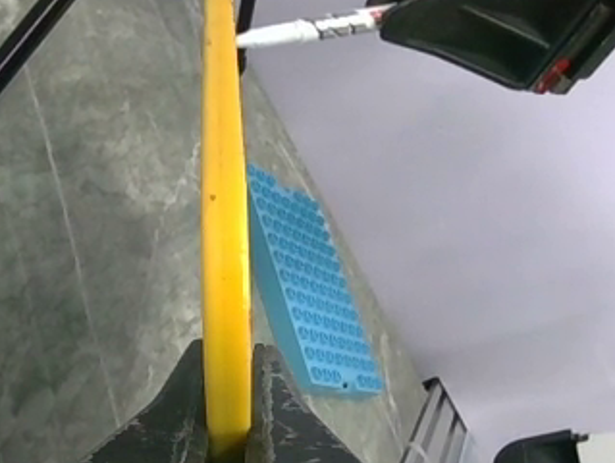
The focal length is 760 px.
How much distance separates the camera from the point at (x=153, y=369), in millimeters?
The depth is 413 mm.
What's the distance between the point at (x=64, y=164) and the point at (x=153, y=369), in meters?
Around 0.128 m.
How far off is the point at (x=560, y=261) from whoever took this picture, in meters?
Estimated at 0.789 m.
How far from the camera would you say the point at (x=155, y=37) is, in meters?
0.625 m or so.
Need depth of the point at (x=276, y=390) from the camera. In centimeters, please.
Roughly 11.2 cm from the viewpoint.
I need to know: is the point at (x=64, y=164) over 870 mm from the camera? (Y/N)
N
